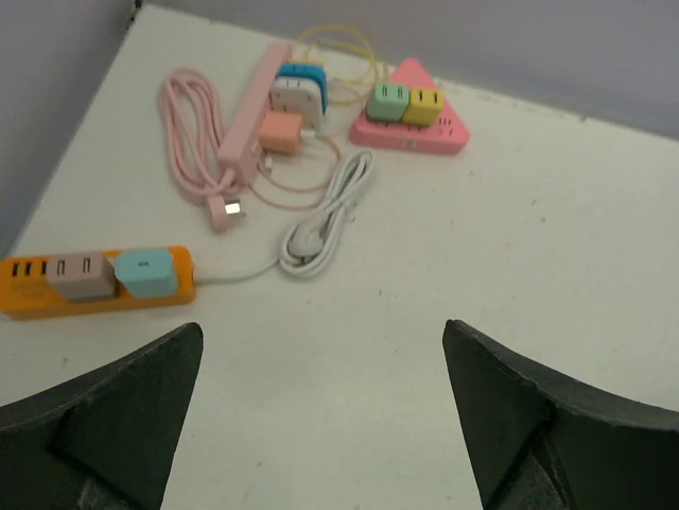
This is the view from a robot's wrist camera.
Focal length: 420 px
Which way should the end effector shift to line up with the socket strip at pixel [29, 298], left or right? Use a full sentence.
Horizontally, the socket strip at pixel [29, 298] is offset from the gripper to the left.
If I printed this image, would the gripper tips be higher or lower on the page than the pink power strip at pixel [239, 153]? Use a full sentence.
The gripper tips are lower in the image.
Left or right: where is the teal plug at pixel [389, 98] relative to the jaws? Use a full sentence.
Aligning the TCP with the teal plug at pixel [389, 98] requires a shift to the right.
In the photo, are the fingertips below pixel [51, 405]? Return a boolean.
False.
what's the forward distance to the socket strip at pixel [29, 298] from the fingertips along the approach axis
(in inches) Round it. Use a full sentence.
The approach-axis offset between the TCP and the socket strip at pixel [29, 298] is 5 inches.
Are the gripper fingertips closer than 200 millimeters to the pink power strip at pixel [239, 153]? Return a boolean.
False
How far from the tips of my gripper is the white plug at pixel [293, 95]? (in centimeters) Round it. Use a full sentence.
Measured at the fingertips, my distance to the white plug at pixel [293, 95] is 37 centimeters.
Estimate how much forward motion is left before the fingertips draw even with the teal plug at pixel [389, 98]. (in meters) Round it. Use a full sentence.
The approach depth from the fingertips to the teal plug at pixel [389, 98] is about 0.36 meters.
